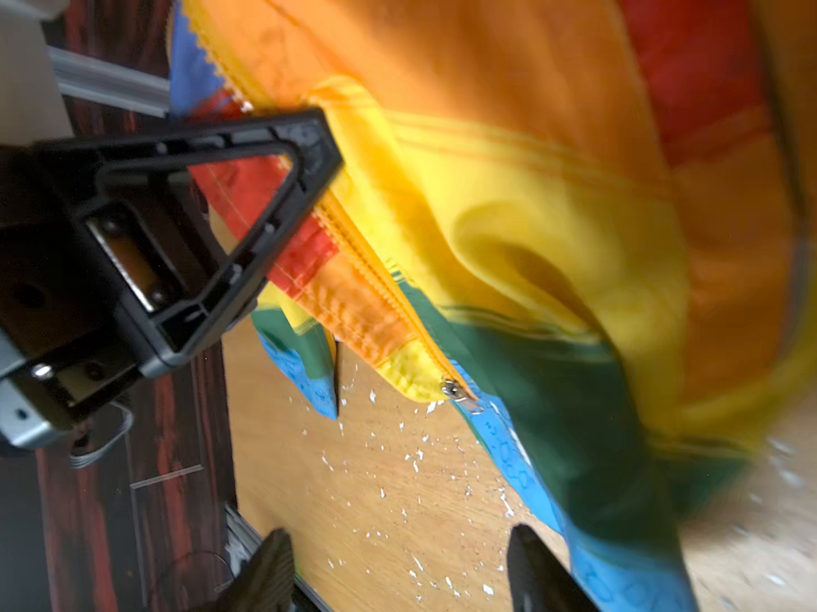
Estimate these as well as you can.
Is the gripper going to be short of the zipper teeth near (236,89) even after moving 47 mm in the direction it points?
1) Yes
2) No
1
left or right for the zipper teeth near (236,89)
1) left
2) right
1
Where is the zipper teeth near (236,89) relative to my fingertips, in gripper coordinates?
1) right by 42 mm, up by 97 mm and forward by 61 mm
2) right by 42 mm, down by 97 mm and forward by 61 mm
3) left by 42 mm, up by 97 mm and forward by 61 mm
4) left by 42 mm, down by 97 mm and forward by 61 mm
3
